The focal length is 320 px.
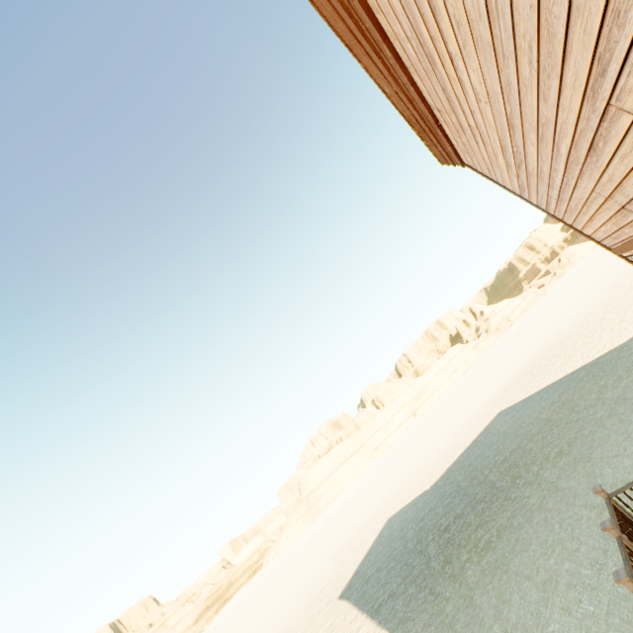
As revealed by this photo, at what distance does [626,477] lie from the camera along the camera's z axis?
6.91m

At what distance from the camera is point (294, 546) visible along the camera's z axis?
60.3 m

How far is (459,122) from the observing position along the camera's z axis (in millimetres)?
4109

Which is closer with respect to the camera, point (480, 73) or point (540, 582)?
point (480, 73)

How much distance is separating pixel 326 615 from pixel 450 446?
14133mm

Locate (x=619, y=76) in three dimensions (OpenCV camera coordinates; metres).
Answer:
(1.61, -1.27, 1.68)

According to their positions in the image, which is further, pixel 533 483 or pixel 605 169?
pixel 533 483

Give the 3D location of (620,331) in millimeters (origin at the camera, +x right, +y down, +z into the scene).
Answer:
(14362, 724, 14945)

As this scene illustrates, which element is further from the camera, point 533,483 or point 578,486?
point 533,483

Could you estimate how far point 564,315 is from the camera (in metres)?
33.2

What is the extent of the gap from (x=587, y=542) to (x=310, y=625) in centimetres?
1556

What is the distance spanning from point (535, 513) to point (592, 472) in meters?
1.81

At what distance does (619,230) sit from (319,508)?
80.8 metres

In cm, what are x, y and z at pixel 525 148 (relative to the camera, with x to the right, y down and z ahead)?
(231, -185, 349)

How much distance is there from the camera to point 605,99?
6.28 feet

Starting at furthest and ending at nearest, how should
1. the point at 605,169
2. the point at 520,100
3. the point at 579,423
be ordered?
the point at 579,423, the point at 605,169, the point at 520,100

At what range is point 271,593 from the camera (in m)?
36.0

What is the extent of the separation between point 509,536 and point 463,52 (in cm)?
1084

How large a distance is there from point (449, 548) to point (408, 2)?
13.8m

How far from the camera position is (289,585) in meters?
31.2

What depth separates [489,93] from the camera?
2822 millimetres

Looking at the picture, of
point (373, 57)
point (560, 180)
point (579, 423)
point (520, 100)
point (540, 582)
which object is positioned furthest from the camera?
point (579, 423)

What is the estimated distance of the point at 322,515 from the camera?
202 feet
